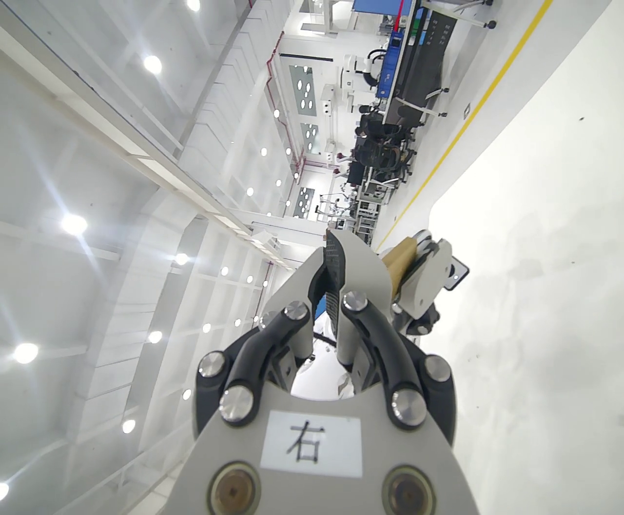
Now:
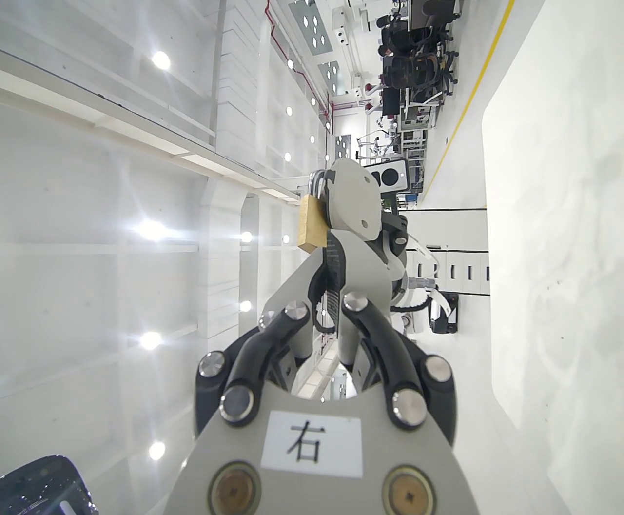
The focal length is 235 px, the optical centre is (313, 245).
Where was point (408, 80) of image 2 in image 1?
[373, 161]
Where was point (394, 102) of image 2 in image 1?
[359, 175]
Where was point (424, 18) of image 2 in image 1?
[396, 118]
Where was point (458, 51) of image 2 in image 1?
[417, 151]
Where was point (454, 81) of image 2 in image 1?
[409, 173]
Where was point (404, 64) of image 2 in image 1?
[373, 147]
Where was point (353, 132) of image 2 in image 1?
[317, 188]
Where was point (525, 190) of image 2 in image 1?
hidden
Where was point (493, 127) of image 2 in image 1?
[439, 221]
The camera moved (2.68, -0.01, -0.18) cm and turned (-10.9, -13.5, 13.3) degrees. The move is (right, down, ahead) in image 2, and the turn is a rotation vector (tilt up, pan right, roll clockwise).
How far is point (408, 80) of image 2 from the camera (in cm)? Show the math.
Match in image 1: (373, 161)
Lens distortion: small
With the camera's turn undone = (373, 161) rotated by (10.9, 13.5, -13.3) degrees = (415, 74)
Shift in x = 415 - 408 = 7 px, too small to triangulate
Depth by eye ≈ 337.3 cm
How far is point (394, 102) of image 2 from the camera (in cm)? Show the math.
Match in image 1: (359, 175)
Lens distortion: small
With the camera's turn undone = (359, 175) rotated by (10.9, 13.5, -13.3) degrees = (400, 98)
Shift in x = 400 - 394 = 6 px, too small to triangulate
Depth by eye ≈ 404.9 cm
